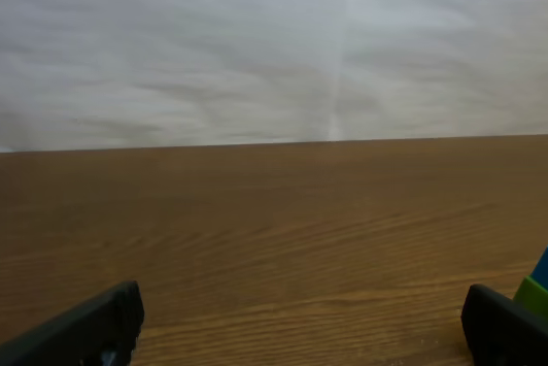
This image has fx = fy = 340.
Input: Which way is the green cube at pixel [534, 297], left or right of the gripper jaws?
Output: Right, I think.
Input: Along the direction of approach, how far does the green cube at pixel [534, 297] lie ahead of the tips? A rough figure will do.
Output: About 11 centimeters.
